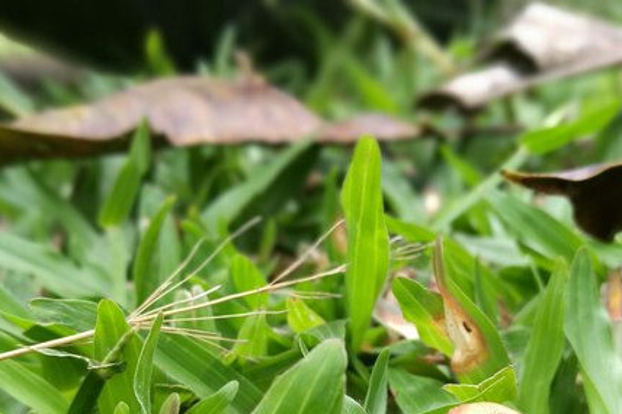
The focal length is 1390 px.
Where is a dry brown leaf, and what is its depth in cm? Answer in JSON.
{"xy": [458, 324], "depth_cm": 23.2}
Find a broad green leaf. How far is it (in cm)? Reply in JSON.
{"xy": [605, 387], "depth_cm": 22.7}
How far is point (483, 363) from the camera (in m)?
0.23
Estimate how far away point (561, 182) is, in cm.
25.6
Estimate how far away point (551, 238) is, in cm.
27.7
